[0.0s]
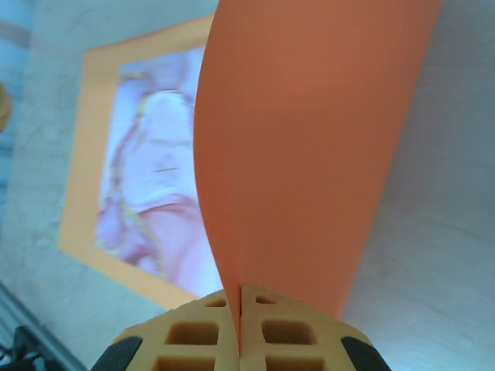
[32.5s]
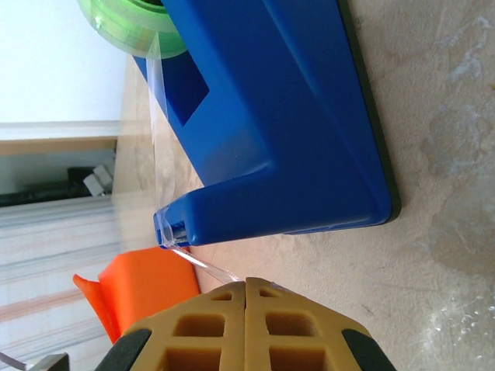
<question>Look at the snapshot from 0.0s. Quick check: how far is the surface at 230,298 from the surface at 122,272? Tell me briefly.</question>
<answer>~302 millimeters</answer>
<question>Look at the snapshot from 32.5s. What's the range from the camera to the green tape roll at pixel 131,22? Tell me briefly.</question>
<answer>Roughly 93 millimeters from the viewpoint.</answer>
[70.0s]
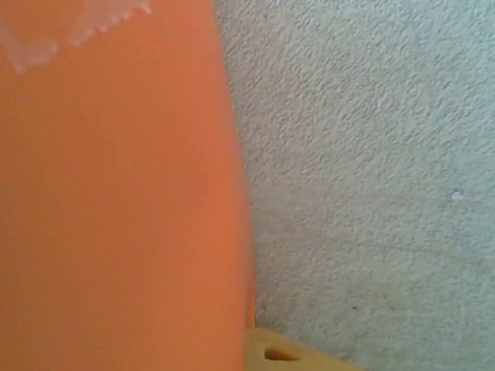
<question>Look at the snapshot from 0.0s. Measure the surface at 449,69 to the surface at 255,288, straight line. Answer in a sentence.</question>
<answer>The distance is about 169 millimeters.</answer>
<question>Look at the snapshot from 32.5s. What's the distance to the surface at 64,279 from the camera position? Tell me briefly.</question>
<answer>About 809 millimeters.</answer>
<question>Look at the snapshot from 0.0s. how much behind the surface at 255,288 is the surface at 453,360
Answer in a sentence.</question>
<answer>My estimate is 75 millimeters.</answer>
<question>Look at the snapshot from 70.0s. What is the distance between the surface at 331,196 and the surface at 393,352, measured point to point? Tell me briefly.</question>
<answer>Roughly 29 millimeters.</answer>
